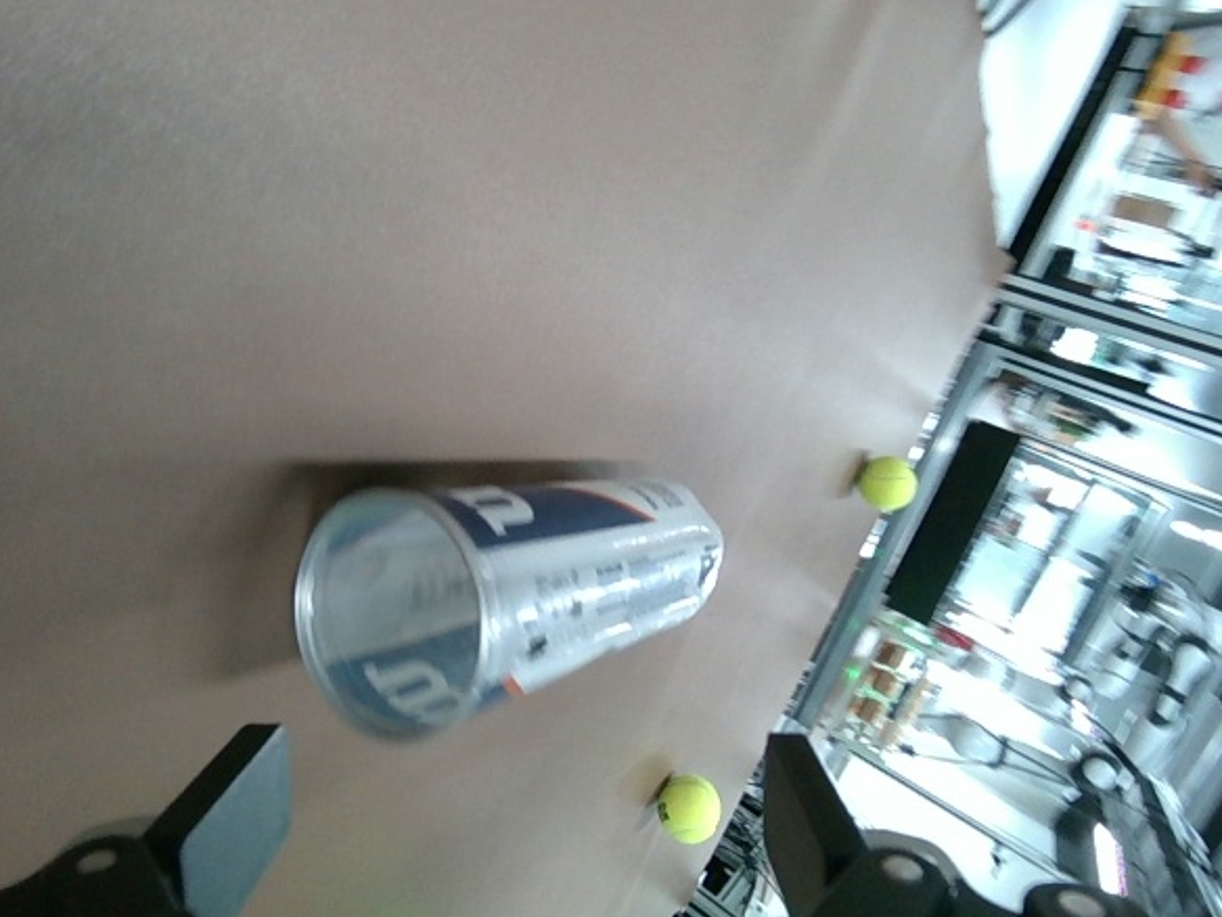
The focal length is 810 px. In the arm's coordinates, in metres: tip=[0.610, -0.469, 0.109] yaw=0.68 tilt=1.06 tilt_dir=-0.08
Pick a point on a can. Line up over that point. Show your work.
Can: at (453, 601)
Spot straight below the gripper: (199, 535)
Error right in the image ≈ 0.040 m
Error up in the image ≈ -0.031 m
Image right, in the arm's axes = (cos(yaw), sin(yaw)) = (cos(0.68), sin(0.68)) = (0.778, 0.629)
Image up, in the arm's axes = (-sin(yaw), cos(yaw)) = (-0.629, 0.778)
Move = error right × image right + error up × image up = 0.040 × (0.778, 0.629) + (-0.031) × (-0.629, 0.778) = (0.051, 0.001) m
Target = tip + move = (0.610, -0.469) + (0.051, 0.001) = (0.661, -0.468) m
Length of the move = √(0.051² + 0.001²) = 0.051 m
Lined up before the move (within 0.02 m)? 0.051 ≥ 0.02, so no
